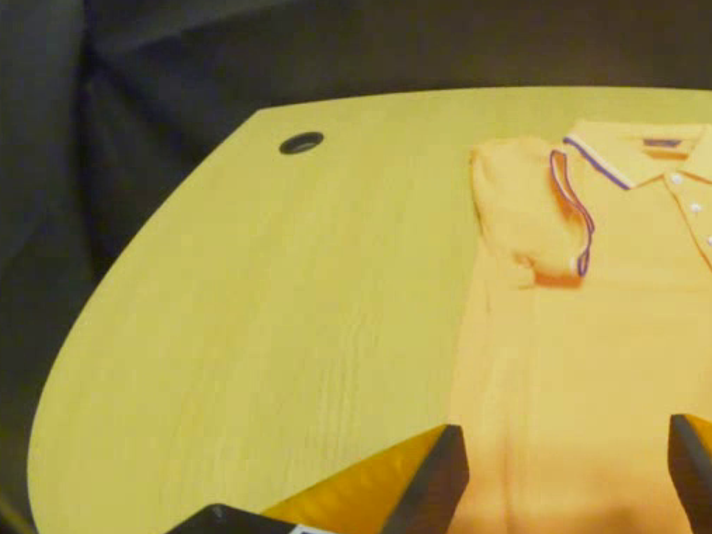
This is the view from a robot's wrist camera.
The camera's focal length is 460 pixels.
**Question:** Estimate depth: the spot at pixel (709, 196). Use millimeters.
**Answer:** Maybe 276mm.

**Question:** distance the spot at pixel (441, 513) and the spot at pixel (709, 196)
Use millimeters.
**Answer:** About 344mm.

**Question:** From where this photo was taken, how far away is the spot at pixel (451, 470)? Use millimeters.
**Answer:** The spot at pixel (451, 470) sits about 132mm away.

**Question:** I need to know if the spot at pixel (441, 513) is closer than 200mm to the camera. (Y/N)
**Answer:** Y

